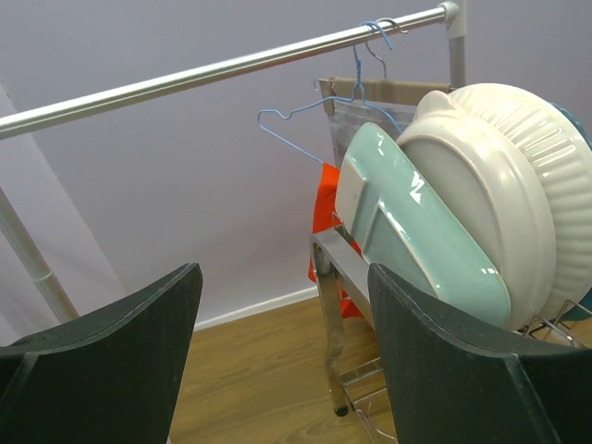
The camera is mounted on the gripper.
[request] With the orange cloth seen at [327, 187] as the goal, is the required motion of the white plate seen at [479, 175] to the left or to the right in the image?
[reply] left
[request] Would a robot that picked up the orange cloth seen at [327, 187] and carried it to the white plate seen at [479, 175] need to move it farther from the camera or closer to the camera?
[reply] closer
